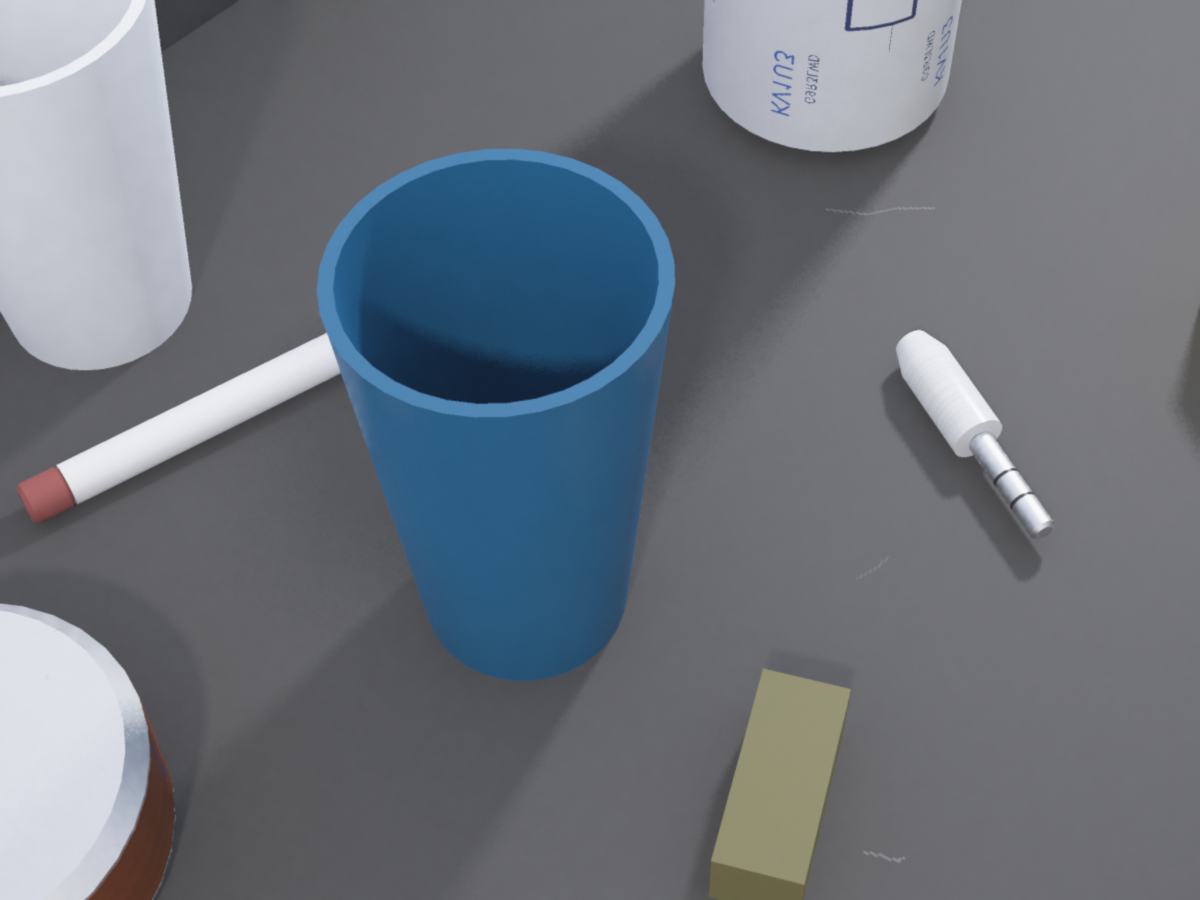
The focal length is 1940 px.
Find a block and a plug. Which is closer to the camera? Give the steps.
Block: at (779, 790), depth ≈ 40.1 cm
Plug: at (967, 423), depth ≈ 46.3 cm
Compare the depths: 40.1 < 46.3
Closer: block
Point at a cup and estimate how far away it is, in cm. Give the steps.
Location: (501, 326)
Edge pixels: (372, 461), (663, 357)
Apparent size = √((663 - 372)² + (461 - 357)²) = 309 px
Real size ≈ 6.1 cm
Distance = focal length · real size / apparent size = 1940 · 6.1 / 309 = 38.3 cm
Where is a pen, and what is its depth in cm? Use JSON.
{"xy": [177, 430], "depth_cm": 47.0}
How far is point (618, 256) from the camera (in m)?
0.39
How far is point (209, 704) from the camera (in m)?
0.44
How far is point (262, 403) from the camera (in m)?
0.48
